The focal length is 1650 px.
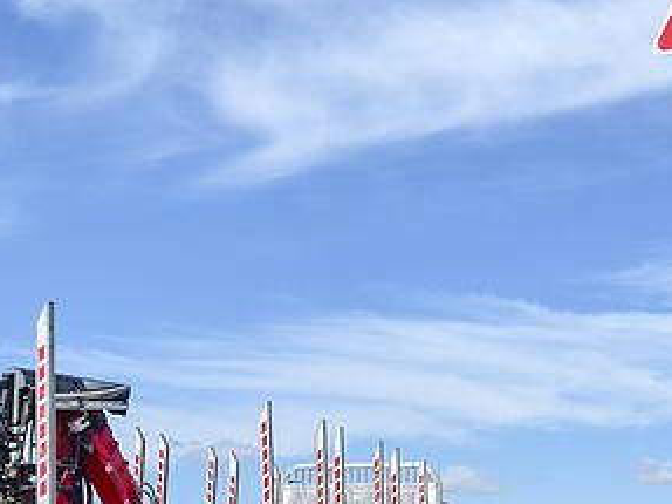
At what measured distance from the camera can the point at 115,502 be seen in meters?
16.1

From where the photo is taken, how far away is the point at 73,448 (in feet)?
50.6

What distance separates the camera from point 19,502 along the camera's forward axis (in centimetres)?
1402

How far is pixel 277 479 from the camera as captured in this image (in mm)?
16009

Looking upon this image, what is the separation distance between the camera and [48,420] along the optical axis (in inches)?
404

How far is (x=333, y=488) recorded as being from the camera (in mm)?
17582
